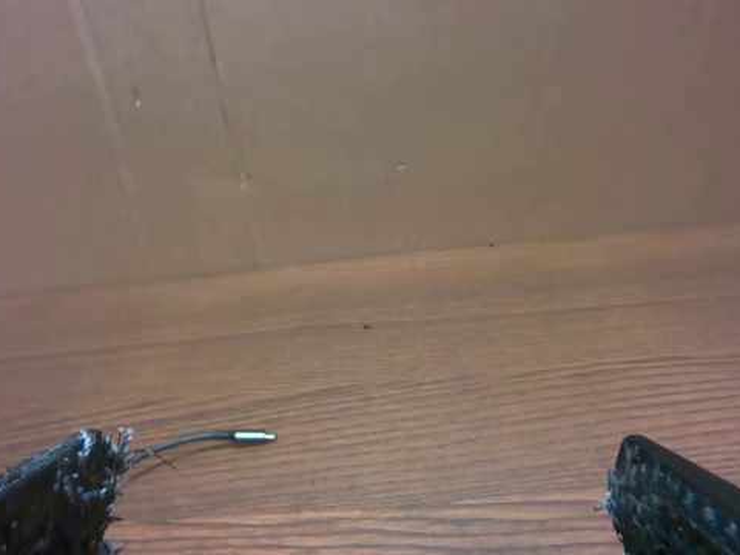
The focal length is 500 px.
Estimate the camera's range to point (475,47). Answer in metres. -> 0.528
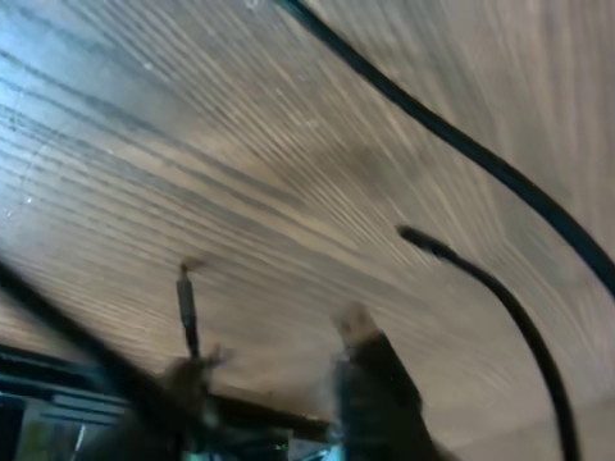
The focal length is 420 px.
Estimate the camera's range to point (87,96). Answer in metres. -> 0.143
